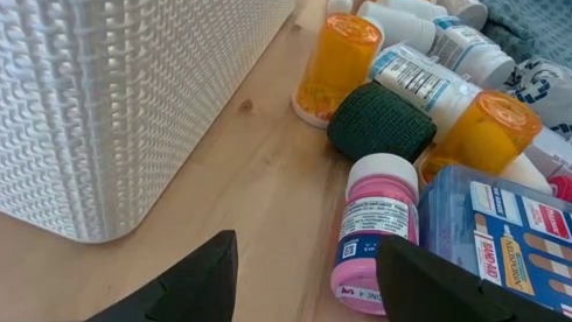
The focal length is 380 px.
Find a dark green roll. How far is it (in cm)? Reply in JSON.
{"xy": [377, 124], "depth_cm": 22.9}
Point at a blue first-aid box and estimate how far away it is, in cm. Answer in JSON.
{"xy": [538, 245], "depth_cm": 17.7}
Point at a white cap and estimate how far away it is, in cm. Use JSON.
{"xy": [377, 165], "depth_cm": 20.5}
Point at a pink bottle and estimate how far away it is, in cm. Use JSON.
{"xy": [379, 212], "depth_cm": 17.9}
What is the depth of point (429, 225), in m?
0.192
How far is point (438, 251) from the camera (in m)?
0.172
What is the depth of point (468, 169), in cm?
21.0
